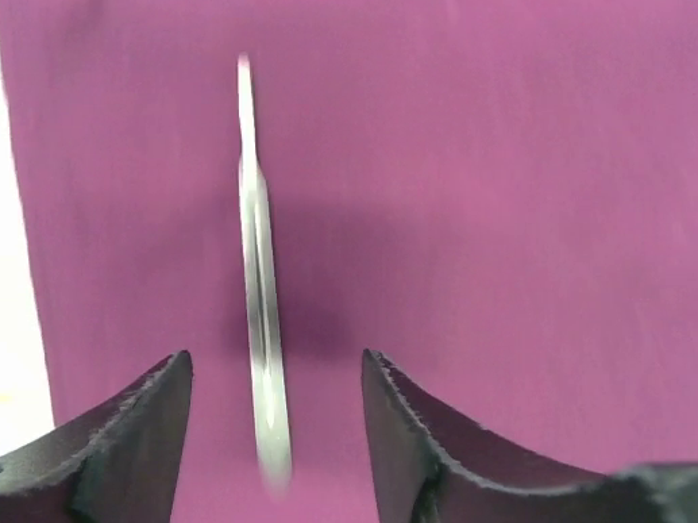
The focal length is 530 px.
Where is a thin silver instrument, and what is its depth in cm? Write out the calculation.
Location: (263, 323)
Edge pixels: (241, 56), (277, 488)
Apparent span = √((277 - 241)² + (488 - 56)²) = 433 px
Real span ≈ 14.4 cm
Depth = focal length × real span / apparent span = 530 × 14.4 / 433 = 17.6 cm
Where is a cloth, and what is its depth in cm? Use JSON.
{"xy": [494, 118], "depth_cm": 14.6}
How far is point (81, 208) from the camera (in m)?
0.166
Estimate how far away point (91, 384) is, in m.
0.185
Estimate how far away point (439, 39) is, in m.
0.142
